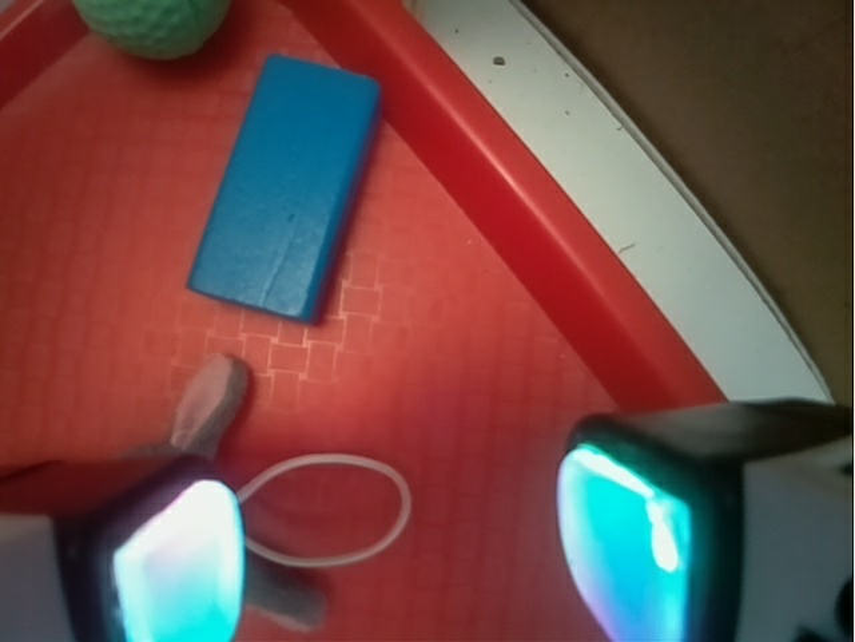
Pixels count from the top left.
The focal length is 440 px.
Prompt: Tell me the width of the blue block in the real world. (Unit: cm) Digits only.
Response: 3.0

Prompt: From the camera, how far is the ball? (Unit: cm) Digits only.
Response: 9.1

